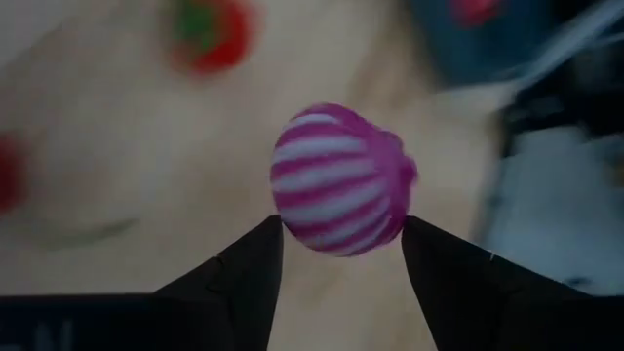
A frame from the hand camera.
<question>Find the real distance, not the image one, between point [439, 286] and point [515, 279].</question>
<answer>about 2 cm</answer>
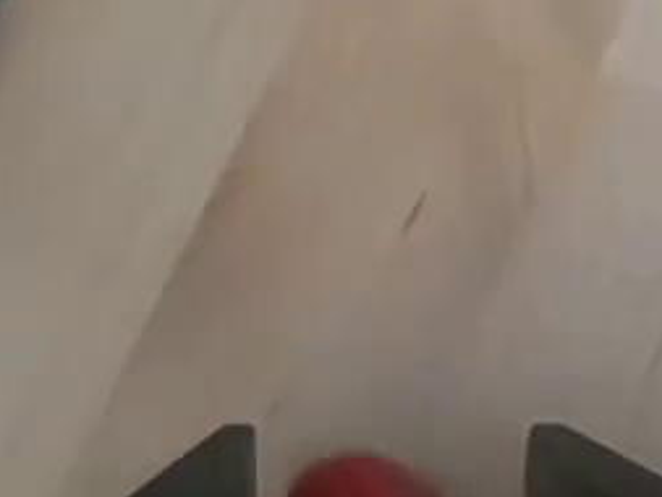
<question>Find the real distance, not the image one, between point [142, 218] and point [404, 417].</question>
<answer>about 5 cm</answer>
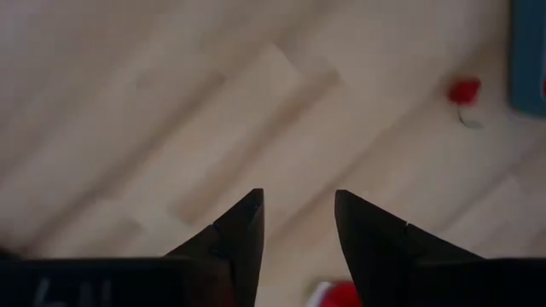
<question>Find the real distance, not the image one, between point [112, 275] and point [148, 214].</question>
<answer>about 25 cm</answer>
